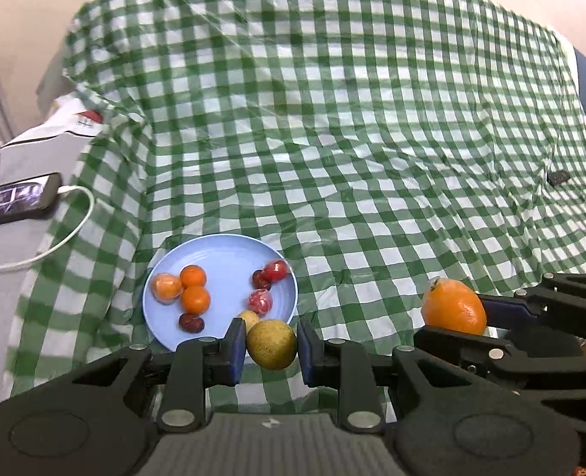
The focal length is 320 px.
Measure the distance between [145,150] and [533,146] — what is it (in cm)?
103.6

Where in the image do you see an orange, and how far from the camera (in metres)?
(453, 307), 0.147 metres

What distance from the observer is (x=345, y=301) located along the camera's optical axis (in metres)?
0.420

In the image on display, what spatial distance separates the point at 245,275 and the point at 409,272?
24.7 centimetres

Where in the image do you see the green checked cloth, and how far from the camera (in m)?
(367, 136), 0.714 m

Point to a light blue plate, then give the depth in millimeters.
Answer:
(223, 251), 456 millimeters

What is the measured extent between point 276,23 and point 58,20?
622 mm

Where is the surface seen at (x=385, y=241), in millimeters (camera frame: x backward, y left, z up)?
(-501, -150, -5)

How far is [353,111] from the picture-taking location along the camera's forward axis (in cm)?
71.2

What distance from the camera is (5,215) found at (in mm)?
261

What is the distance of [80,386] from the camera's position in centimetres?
5.8

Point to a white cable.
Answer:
(70, 234)

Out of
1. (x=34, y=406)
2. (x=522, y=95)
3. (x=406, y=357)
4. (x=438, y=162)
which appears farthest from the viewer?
(x=522, y=95)

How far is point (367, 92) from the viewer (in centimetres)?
70.7

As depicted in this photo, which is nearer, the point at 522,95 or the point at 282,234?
the point at 282,234

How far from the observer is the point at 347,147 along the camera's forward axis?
2.220 ft

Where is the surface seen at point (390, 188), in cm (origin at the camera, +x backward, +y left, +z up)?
(-59.8, -19.2, 9.8)

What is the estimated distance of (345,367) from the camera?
0.085 metres

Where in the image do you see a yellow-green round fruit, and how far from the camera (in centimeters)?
[271,344], 12.8 centimeters

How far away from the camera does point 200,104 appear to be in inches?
24.73

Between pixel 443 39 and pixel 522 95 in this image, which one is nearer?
pixel 443 39

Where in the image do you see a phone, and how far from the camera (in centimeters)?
(11,202), 27.6 centimeters

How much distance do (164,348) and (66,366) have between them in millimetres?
140
